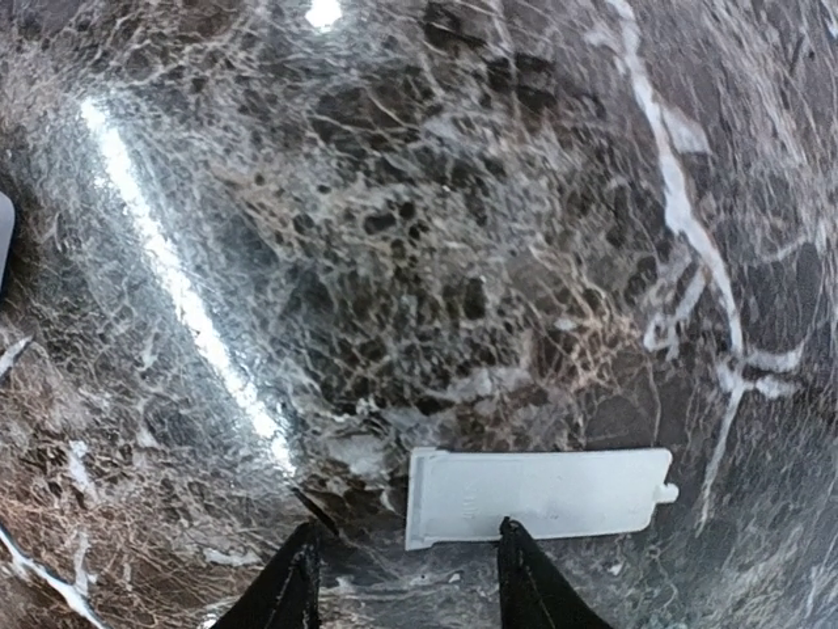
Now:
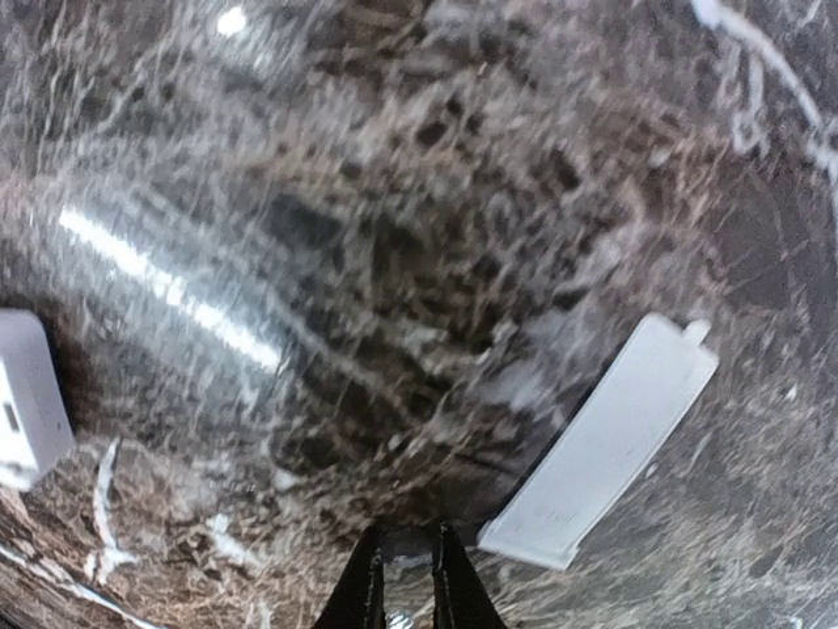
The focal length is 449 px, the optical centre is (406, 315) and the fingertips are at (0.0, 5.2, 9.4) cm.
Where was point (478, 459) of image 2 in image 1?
[306, 498]
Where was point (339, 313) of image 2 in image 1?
[243, 330]
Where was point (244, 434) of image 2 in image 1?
[130, 386]
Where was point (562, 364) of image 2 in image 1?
[405, 455]
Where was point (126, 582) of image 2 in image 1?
out of view
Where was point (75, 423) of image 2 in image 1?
[2, 306]
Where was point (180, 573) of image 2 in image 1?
[28, 474]
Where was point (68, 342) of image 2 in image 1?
[29, 238]
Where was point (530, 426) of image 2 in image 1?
[359, 492]
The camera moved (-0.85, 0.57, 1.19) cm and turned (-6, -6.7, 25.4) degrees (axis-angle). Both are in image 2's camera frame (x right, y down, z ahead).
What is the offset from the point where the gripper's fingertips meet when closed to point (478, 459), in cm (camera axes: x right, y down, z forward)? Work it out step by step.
Same point in image 1: (306, 498)
Lens distortion: too large to triangulate
Estimated depth ≈ 8.7 cm
Right of the camera ≈ 1.5 cm
Down from the camera ≈ 2.9 cm
From the fingertips = (right, down, depth) - fingertips = (1.5, 2.9, 8.7) - (0.0, 5.2, 9.4) = (1.5, -2.3, -0.7) cm
If I closed now, would that point be between the fingertips? no
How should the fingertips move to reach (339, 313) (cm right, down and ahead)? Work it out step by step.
Same point in image 1: (243, 330)
Lens distortion: too large to triangulate
Estimated depth ≈ 7.7 cm
Right of the camera = (x - centre x) · depth / focal length = (339 - 406) · 7.7 / 449 = -1.1 cm
Down from the camera = (y - centre y) · depth / focal length = (313 - 315) · 7.7 / 449 = 0.0 cm
From the fingertips = (right, down, depth) - fingertips = (-1.1, 0.0, 7.7) - (0.0, 5.2, 9.4) = (-1.1, -5.2, -1.7) cm
If I closed now, would that point be between the fingertips? no
